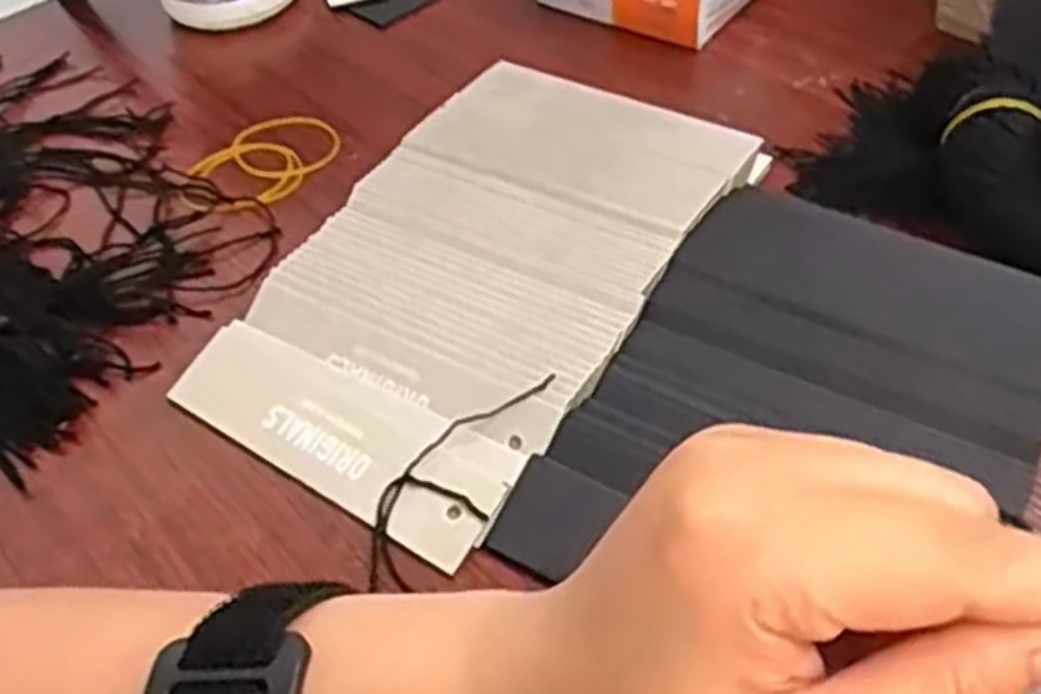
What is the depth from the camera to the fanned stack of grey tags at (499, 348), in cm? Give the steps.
Edges: (616, 93), (315, 495)
Real size across the view ≈ 18.4 cm
Size in pixels = √((616 − 315)² + (495 − 93)²) = 502 px
Focal length ≈ 1010 px
Depth = focal length × real size / size in pixels = 1010 × 18.4 / 502 = 37.0 cm
